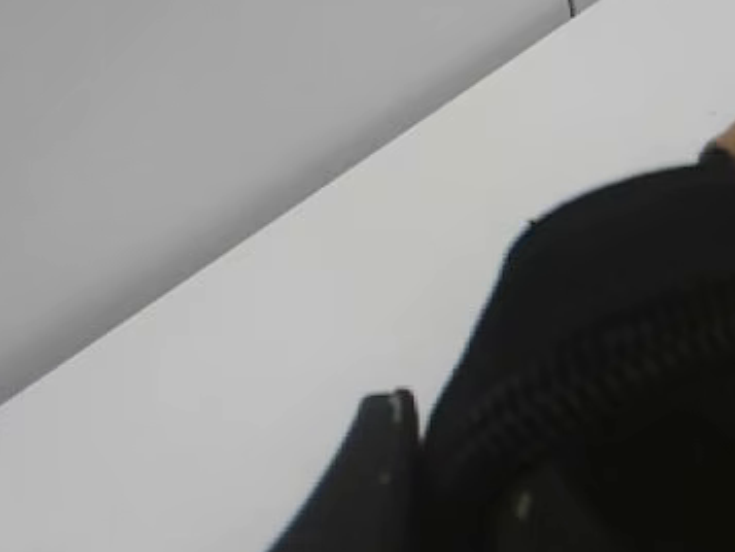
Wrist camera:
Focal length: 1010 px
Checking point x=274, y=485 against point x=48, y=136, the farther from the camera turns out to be point x=48, y=136.
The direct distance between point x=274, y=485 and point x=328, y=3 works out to 21 centimetres.
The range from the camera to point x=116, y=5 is 38 centimetres.
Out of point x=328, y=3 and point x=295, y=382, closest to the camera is point x=295, y=382.
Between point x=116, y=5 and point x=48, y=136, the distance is 6 centimetres.
